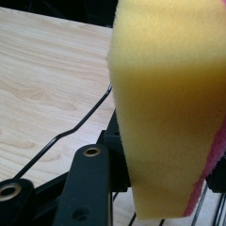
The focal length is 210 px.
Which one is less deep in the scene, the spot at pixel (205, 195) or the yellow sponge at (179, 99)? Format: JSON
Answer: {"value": "yellow sponge at (179, 99)"}
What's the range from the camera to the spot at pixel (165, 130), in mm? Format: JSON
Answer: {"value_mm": 46}
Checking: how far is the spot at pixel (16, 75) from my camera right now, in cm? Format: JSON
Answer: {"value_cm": 30.8}
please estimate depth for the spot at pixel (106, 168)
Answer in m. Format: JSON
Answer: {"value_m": 0.066}
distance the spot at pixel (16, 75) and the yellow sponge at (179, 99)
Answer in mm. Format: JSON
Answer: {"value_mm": 310}
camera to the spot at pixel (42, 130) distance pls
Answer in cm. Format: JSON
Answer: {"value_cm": 23.6}
